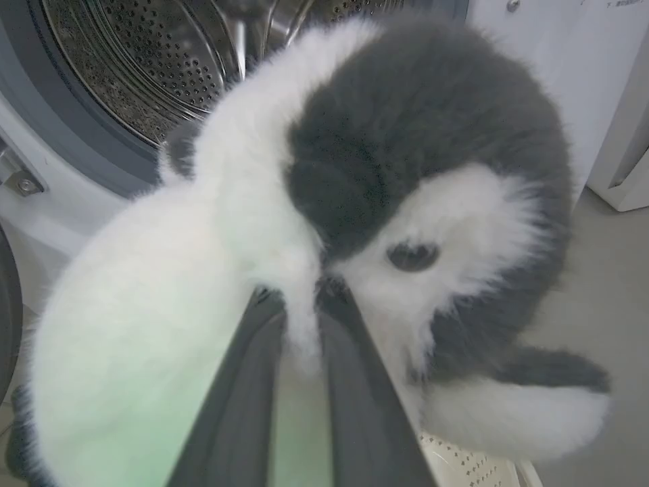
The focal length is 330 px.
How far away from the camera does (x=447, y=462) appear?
0.42 metres

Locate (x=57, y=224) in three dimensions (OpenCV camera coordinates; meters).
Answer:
(-0.257, -0.018, 0.299)

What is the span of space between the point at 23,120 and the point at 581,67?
17.08 inches

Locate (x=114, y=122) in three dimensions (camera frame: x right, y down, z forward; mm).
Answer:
(-215, -124, 320)

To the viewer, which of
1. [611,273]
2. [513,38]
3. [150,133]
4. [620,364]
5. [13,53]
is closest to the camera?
[13,53]

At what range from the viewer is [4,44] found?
0.653ft

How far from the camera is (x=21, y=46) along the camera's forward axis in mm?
213

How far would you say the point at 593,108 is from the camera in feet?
0.90

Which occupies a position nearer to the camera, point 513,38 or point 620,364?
point 513,38

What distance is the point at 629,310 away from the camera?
52.7 centimetres

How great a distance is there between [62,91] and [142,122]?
0.322 feet

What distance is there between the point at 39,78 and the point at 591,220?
34.24 inches

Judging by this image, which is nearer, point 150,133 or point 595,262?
point 150,133

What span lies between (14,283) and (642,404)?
73.6 centimetres

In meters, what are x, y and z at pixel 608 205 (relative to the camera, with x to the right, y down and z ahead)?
(0.584, -0.079, 0.682)

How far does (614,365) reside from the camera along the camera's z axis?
47.6 cm

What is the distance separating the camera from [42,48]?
0.785 ft

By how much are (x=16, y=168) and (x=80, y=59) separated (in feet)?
0.41

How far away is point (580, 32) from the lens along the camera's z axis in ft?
0.76

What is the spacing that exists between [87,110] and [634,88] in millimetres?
800

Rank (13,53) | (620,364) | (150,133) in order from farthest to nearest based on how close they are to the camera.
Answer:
(620,364), (150,133), (13,53)

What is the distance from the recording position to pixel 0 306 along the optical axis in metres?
0.26

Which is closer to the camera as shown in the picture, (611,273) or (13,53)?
(13,53)
